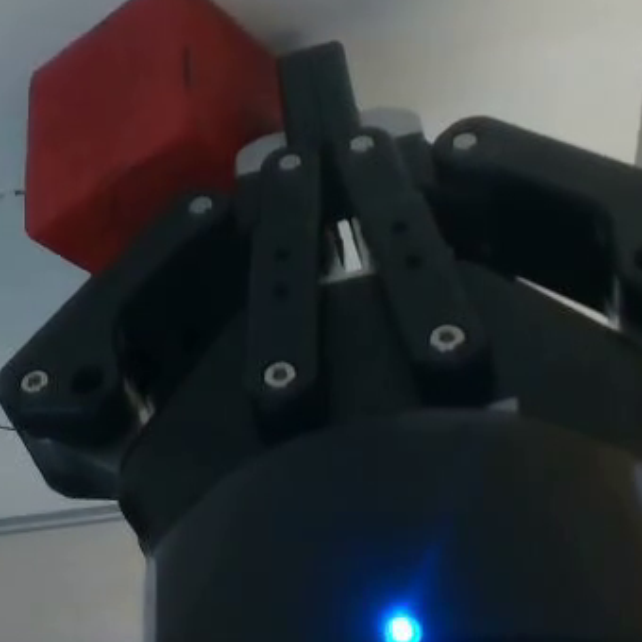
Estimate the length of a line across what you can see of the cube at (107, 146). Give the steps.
Real size ~ 6.6 cm
Edge pixels: (24, 210), (252, 36)
Size in pixels = sqrt((252 - 24)**2 + (210 - 36)**2) = 287 px
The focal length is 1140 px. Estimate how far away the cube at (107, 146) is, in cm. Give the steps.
Distance from the camera = focal length * real size / size in pixels = 1140 * 6.6 / 287 = 26.2 cm
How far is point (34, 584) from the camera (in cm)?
59.3
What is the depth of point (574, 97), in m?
0.297
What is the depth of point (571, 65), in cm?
28.7
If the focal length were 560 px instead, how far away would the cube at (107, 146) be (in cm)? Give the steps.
Distance from the camera = focal length * real size / size in pixels = 560 * 6.6 / 287 = 12.9 cm
